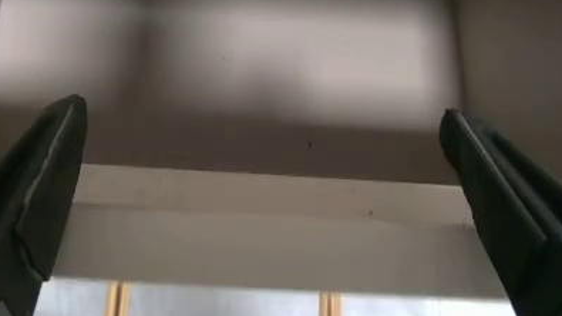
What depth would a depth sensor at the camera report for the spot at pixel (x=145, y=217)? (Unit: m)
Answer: Approximately 0.123 metres.
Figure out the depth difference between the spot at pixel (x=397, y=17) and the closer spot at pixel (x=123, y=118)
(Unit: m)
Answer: Approximately 0.052 metres.
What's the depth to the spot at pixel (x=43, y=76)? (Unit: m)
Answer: Approximately 0.253 metres.
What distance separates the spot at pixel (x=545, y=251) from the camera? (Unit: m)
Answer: Approximately 0.095 metres.
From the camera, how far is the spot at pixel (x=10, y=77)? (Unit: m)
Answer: Approximately 0.250 metres.
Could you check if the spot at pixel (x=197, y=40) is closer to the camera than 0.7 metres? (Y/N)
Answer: Y.
